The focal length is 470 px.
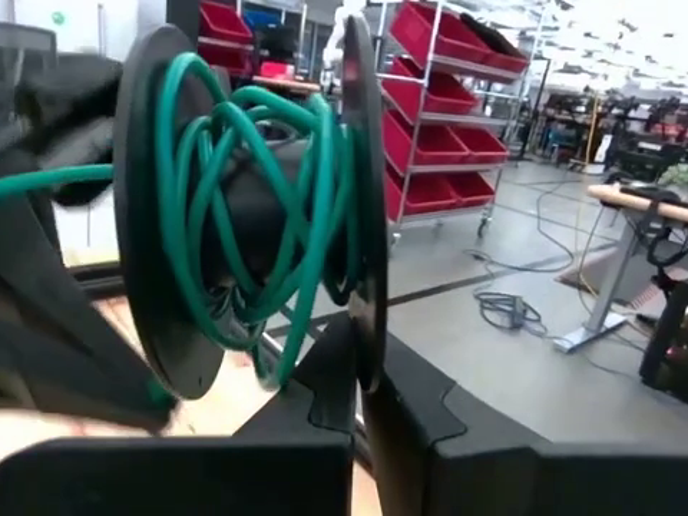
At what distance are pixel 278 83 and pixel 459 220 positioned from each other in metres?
1.958

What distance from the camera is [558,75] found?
17.842 ft

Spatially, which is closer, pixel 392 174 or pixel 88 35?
pixel 392 174

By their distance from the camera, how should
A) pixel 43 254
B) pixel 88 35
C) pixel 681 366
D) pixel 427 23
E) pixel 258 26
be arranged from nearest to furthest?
1. pixel 43 254
2. pixel 681 366
3. pixel 427 23
4. pixel 88 35
5. pixel 258 26

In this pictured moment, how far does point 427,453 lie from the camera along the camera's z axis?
2.39 inches

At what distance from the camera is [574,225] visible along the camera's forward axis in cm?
445.2

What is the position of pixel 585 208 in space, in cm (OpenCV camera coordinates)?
(253.7, -52.3, 503.6)

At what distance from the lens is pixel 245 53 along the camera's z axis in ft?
13.824

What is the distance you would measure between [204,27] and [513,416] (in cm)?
410.5

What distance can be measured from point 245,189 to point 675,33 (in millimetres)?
6151

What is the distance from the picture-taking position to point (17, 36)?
9.954 feet

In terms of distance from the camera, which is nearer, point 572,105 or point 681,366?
point 681,366

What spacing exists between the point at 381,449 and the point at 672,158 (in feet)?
8.415

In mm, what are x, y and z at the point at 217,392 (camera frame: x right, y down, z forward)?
(-127, 133, 451)

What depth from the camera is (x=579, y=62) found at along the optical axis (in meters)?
5.274

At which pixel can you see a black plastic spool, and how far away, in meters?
(248,215), 0.100 meters

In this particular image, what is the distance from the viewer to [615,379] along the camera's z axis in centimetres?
211.1

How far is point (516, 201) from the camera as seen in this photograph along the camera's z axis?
5.203m
